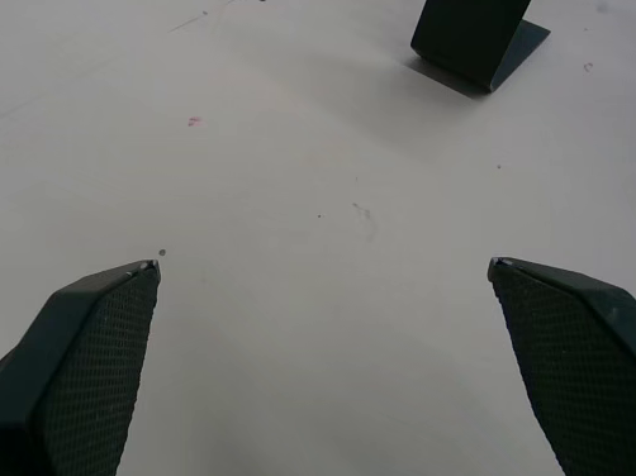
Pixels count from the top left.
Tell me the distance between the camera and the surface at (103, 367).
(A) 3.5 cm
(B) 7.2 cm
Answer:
B
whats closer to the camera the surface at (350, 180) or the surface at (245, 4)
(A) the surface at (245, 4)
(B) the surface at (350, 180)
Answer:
B
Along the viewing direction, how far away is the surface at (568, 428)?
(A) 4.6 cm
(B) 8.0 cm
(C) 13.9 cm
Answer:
B
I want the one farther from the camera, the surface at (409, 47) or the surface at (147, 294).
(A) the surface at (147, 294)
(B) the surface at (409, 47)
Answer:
B
